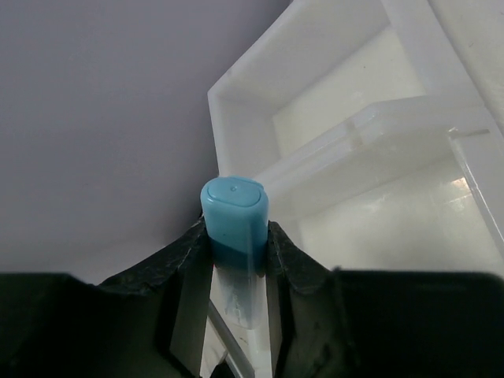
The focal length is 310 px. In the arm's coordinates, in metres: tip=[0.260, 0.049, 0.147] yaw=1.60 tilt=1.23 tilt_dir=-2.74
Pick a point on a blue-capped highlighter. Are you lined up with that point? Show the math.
Blue-capped highlighter: at (234, 206)
Going straight down, the gripper lands at: (366, 236)
Error right in the image: about 0.029 m (measured in the arm's xy plane; from this camera angle, the point appears left of the landing spot)
Error up in the image: about 0.003 m
Image right, in the arm's axes = (cos(yaw), sin(yaw)) = (cos(1.60), sin(1.60)) = (-0.029, 1.000)
Image up, in the arm's axes = (-sin(yaw), cos(yaw)) = (-1.000, -0.029)
Move = error right * image right + error up * image up = 0.029 * (-0.029, 1.000) + 0.003 * (-1.000, -0.029) = (-0.004, 0.029) m
New position = tip + move = (0.260, 0.049) + (-0.004, 0.029) = (0.256, 0.078) m
Distance to move = sqrt((-0.004)^2 + 0.029^2) = 0.029 m
Lined up (within 0.02 m)? 0.029 >= 0.02, so no
